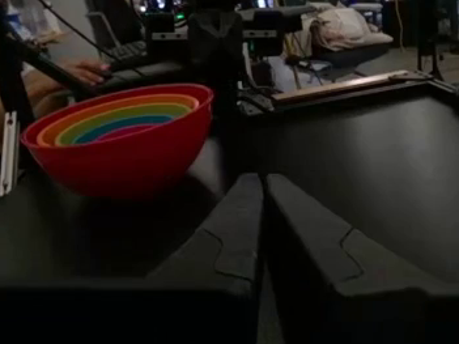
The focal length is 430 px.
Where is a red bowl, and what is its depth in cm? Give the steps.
Pixel: (124, 168)
Edges: (40, 164), (208, 130)
Size in the image = √((208 − 40)² + (164 − 130)²) = 171 px
Actual size ≈ 20.1 cm
Distance = focal length × actual size ÷ size in the image = 430 × 20.1 ÷ 171 = 50.5 cm
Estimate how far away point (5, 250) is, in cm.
47.8
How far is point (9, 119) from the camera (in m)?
0.70
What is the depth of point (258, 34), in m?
0.60
